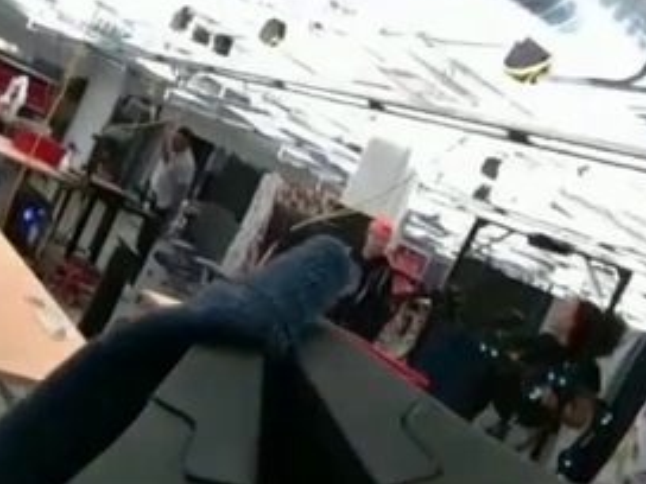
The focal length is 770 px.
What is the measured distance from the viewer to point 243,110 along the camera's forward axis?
5.358m

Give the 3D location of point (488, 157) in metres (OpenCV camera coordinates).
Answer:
(1.022, -0.543, 5.225)

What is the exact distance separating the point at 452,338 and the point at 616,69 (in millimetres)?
1555

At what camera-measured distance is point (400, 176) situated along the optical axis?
5.168 meters

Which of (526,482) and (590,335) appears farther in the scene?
(590,335)

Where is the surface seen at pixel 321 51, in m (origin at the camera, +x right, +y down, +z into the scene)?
(-0.027, -1.315, 5.396)

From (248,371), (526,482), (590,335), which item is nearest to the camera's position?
(526,482)

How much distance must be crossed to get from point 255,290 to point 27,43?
5.533 metres

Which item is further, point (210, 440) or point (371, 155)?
point (371, 155)

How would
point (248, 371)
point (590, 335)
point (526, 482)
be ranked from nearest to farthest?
point (526, 482) → point (248, 371) → point (590, 335)

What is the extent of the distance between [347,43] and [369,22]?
197 mm

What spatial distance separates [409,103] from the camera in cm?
538.3

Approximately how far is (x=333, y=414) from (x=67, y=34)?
556.7cm

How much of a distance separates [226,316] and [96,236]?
4.826 meters

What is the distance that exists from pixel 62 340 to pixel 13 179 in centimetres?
300.0

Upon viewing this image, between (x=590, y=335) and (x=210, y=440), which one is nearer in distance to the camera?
(x=210, y=440)

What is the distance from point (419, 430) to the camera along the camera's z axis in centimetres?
7.1

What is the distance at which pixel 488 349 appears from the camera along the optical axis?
12.983 ft

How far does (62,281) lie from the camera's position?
4.602 metres

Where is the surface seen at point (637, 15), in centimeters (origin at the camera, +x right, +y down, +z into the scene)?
(136.9, -101.1, 370.9)

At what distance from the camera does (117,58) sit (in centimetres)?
522.0

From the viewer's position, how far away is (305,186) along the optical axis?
5164 millimetres

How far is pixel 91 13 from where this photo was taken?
517.2 centimetres
